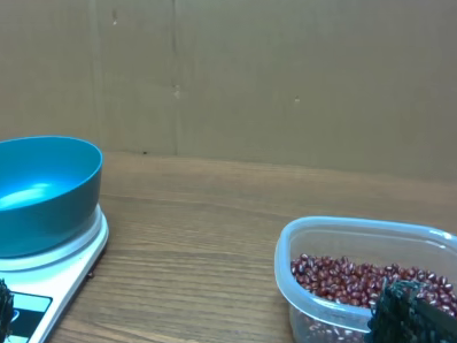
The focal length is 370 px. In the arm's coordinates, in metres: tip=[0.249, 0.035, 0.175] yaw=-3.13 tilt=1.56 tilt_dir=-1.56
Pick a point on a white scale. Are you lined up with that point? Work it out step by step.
White scale: at (44, 276)
Spot straight below the gripper: below the picture
Offset right in the picture ≈ -0.139 m
Offset up in the picture ≈ 0.194 m
Picture right, in the arm's axes = (cos(yaw), sin(yaw)) = (cos(-3.13), sin(-3.13)) = (-1.000, -0.012)
Picture up, in the arm's axes = (-sin(yaw), cos(yaw)) = (0.012, -1.000)
Move = offset right × picture right + offset up × picture up = -0.139 × (-1.000, -0.012) + 0.194 × (0.012, -1.000) = (0.141, -0.192) m
New position = tip + move = (0.249, 0.035) + (0.141, -0.192) = (0.390, -0.157) m
Length of the move = √(0.141² + (-0.192)²) = 0.238 m
Lined up (within 0.02 m)? 0.238 ≥ 0.02, so no
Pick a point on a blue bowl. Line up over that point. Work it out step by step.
Blue bowl: at (10, 193)
Spot straight below the gripper: below the picture
Offset right in the picture ≈ -0.216 m
Offset up in the picture ≈ 0.306 m
Picture right, in the arm's axes = (cos(yaw), sin(yaw)) = (cos(-3.13), sin(-3.13)) = (-1.000, -0.012)
Picture up, in the arm's axes = (-sin(yaw), cos(yaw)) = (0.012, -1.000)
Move = offset right × picture right + offset up × picture up = -0.216 × (-1.000, -0.012) + 0.306 × (0.012, -1.000) = (0.220, -0.303) m
New position = tip + move = (0.249, 0.035) + (0.220, -0.303) = (0.469, -0.268) m
Length of the move = √(0.220² + (-0.303)²) = 0.374 m
Lined up already (within 0.02 m)? 0.374 ≥ 0.02, so no
